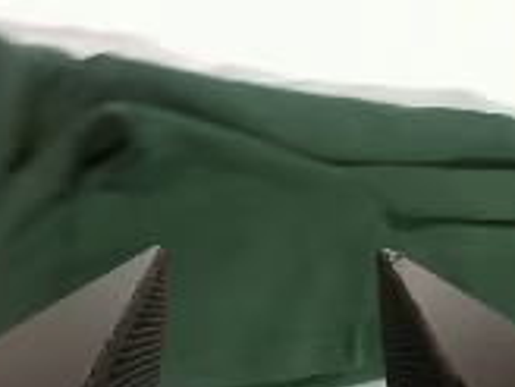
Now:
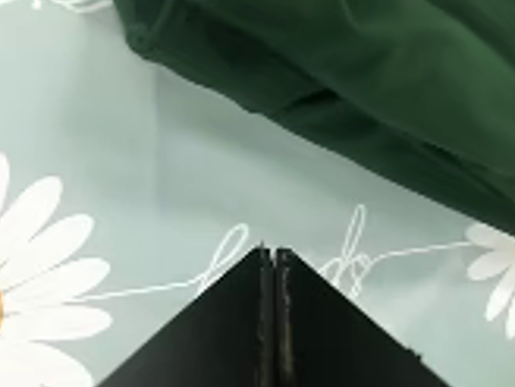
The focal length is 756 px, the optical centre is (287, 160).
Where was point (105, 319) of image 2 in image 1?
out of view
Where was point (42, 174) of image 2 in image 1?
out of view
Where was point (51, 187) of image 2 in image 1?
out of view
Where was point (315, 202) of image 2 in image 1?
out of view
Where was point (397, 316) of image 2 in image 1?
out of view
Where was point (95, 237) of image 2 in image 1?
out of view
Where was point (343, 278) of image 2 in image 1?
out of view
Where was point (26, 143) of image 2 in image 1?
out of view
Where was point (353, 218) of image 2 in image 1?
out of view
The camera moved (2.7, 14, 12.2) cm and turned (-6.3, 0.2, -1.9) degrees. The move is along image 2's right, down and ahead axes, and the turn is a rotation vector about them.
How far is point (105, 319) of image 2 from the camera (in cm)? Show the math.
In image 1: out of view, so can't triangulate
Estimated depth ≈ 30.4 cm
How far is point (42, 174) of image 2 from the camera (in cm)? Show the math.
In image 1: out of view, so can't triangulate
Estimated depth ≈ 28.7 cm
